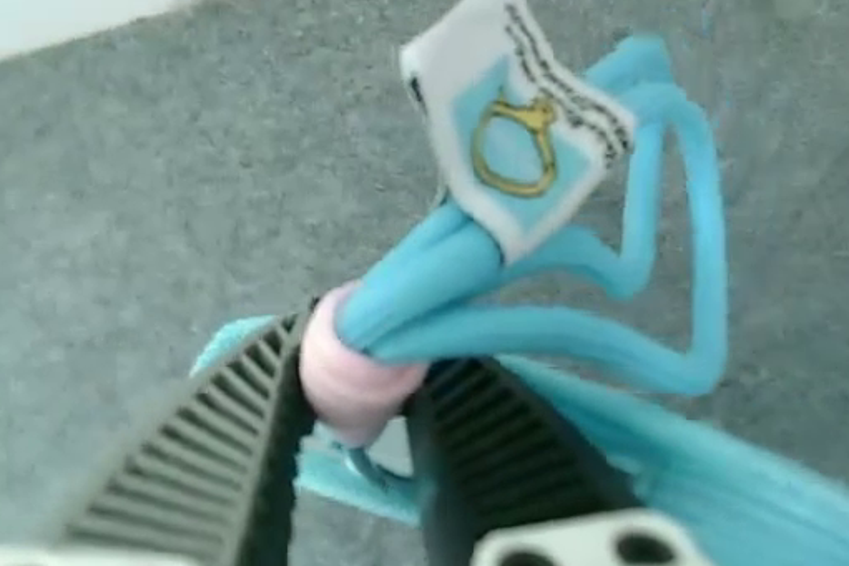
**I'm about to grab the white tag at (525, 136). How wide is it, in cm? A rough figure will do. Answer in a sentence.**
That'd be about 3 cm.

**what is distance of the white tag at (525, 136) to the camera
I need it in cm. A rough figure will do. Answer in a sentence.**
I'd say 10 cm.

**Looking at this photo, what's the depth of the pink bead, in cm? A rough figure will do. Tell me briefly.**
10 cm from the camera.

